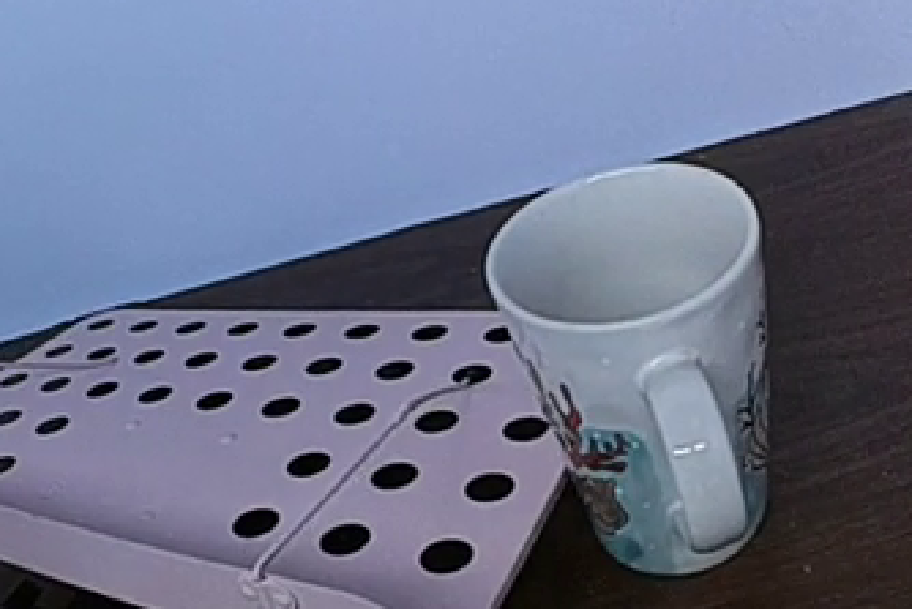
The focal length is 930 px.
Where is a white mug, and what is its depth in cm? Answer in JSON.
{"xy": [634, 367], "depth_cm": 26.8}
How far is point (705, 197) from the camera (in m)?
0.31
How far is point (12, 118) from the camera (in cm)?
63.1
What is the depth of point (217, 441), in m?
0.44
